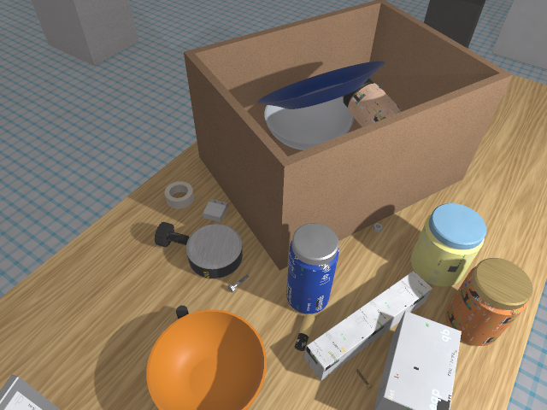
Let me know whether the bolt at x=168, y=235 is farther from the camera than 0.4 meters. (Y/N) Y
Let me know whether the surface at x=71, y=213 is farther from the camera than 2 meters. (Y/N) N
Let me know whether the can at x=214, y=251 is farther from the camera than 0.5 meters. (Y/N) Y
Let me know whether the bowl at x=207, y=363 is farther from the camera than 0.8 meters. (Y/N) N
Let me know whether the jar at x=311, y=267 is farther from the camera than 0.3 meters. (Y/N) Y
